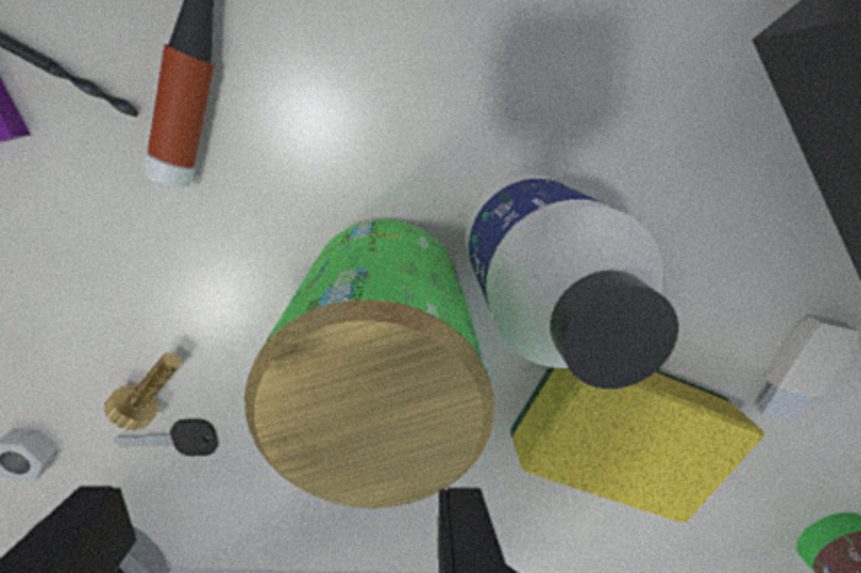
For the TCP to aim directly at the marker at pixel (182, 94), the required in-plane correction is 0.063 meters left and 0.084 meters up.
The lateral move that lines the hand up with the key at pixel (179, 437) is 0.109 meters left.
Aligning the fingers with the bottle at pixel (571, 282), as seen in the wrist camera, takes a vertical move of 0.033 meters up.
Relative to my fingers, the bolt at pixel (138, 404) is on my left.
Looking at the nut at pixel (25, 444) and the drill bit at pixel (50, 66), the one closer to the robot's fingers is the drill bit.
